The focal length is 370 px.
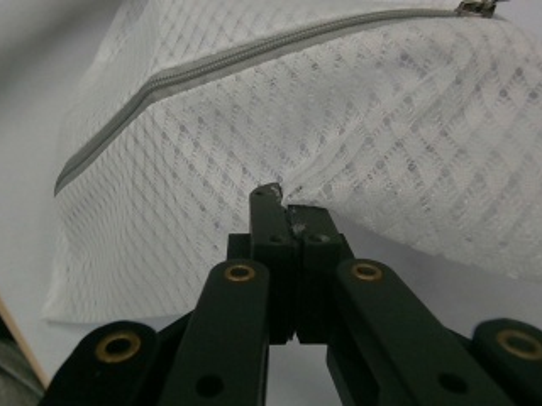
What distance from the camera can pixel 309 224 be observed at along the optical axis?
0.292 ft

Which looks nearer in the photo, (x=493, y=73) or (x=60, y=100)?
(x=493, y=73)

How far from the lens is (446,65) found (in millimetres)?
103

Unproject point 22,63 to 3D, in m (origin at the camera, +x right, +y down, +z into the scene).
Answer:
(-0.226, -0.127, 0.326)

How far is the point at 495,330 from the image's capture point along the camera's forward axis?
5.9 cm

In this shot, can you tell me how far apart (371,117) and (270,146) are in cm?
3.7

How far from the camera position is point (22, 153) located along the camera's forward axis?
0.27 metres

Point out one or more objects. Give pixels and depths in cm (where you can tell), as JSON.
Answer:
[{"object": "mesh bag", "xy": [409, 127]}, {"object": "zipper", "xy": [258, 51], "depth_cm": 14.2}]

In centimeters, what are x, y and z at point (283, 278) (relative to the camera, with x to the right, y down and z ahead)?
(0.3, 1.6, 8.1)

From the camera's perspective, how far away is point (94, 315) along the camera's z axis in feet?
0.62

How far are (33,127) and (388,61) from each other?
0.28 metres

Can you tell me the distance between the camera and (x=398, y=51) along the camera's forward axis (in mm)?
110

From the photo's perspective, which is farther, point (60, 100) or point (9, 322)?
point (60, 100)

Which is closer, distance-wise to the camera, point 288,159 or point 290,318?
point 290,318

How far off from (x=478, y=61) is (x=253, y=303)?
0.294 feet

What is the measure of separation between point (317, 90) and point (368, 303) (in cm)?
8.1

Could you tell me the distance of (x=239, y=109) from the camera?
0.456 ft

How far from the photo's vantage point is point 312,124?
124 mm
